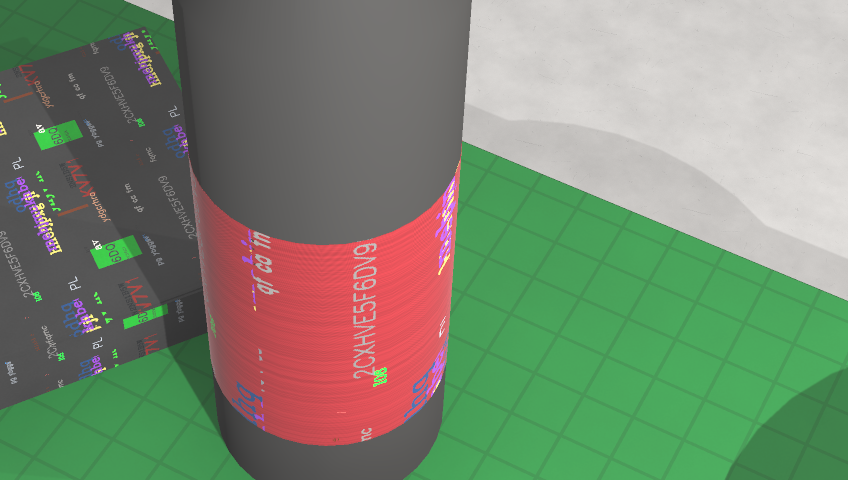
How far into the scene is the spot at (325, 386), counting from the camera? -> 60.8 centimetres.
How far into the scene is the spot at (344, 374), counting from the camera? -> 60.3 centimetres.
How far into the scene is the spot at (158, 6), counting from the camera? -> 212.5 centimetres.
How far into the scene is the spot at (39, 174), counting from the camera? -> 72.6 centimetres.
How far into the scene is the spot at (175, 136), counting from the camera? -> 74.2 centimetres.
